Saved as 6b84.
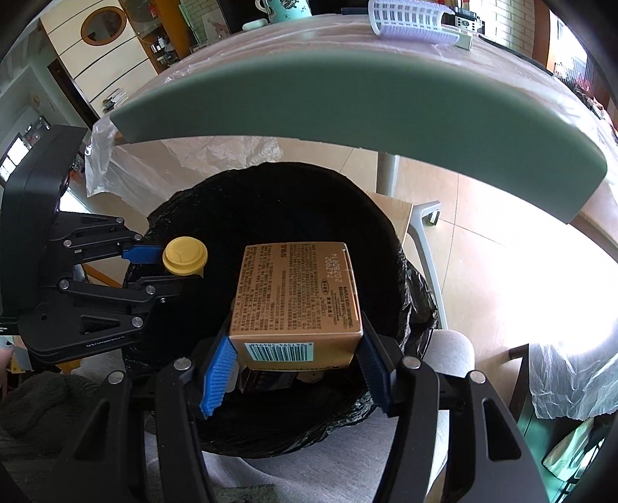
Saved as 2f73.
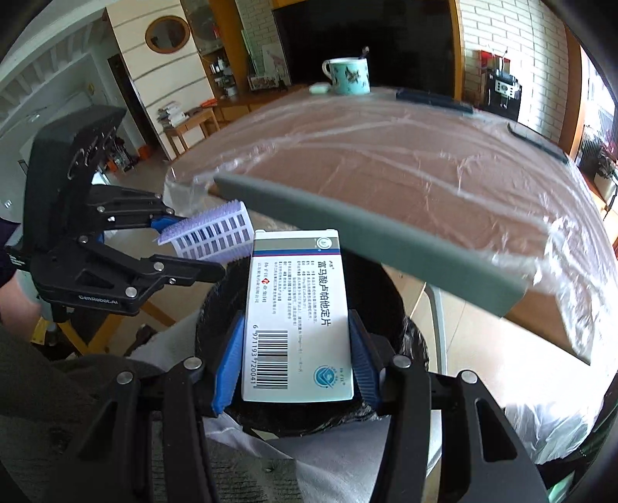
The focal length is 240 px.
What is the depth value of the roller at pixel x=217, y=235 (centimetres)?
16.2 centimetres.
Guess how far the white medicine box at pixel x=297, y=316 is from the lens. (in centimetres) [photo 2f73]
Close to 11.2 centimetres.
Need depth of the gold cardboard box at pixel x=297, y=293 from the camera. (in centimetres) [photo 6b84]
Approximately 10.5 centimetres.
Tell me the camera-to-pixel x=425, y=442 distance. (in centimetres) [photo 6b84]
I'd say 3.9 centimetres.
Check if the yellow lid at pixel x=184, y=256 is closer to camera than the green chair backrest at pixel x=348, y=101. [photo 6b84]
no
